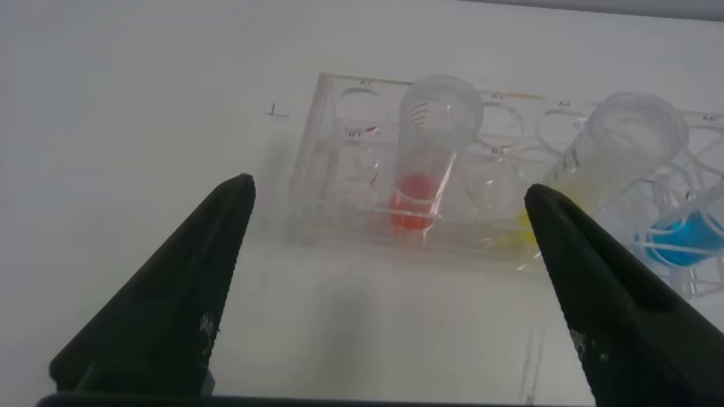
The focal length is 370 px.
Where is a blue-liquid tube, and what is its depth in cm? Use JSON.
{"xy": [684, 237], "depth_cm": 19.2}
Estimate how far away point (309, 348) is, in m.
0.216
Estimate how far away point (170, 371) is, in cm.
6.6
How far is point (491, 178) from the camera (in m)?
0.245
